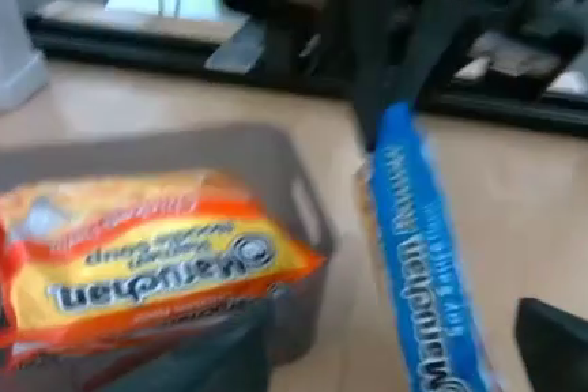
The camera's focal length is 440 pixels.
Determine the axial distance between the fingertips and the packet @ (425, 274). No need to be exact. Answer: 0.04 m
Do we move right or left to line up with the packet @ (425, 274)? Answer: right
